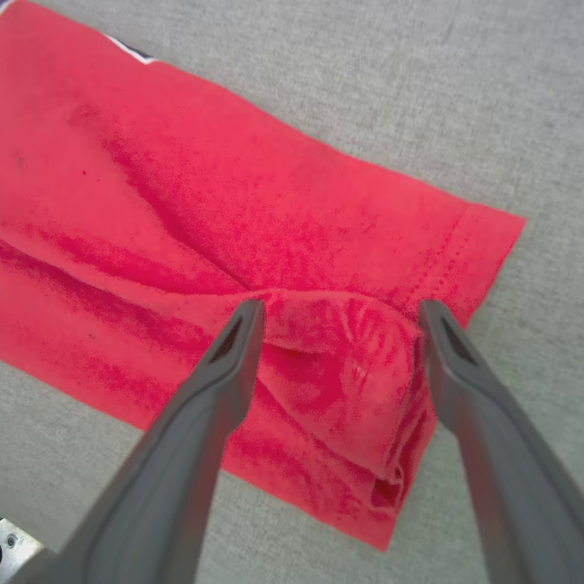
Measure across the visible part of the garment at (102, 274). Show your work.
Real size ≈ 13.6 cm
Opposite edges: (54, 385), (191, 75)
Size in the image = √((191 − 54)² + (385 − 75)²) = 339 px
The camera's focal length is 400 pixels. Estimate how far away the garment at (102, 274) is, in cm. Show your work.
Depth = focal length × real size ÷ size in the image = 400 × 13.6 ÷ 339 = 16.0 cm
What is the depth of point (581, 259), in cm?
13.1
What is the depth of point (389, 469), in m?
0.128
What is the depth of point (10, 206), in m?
0.155
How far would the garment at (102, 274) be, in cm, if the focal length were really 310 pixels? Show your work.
Depth = focal length × real size ÷ size in the image = 310 × 13.6 ÷ 339 = 12.4 cm
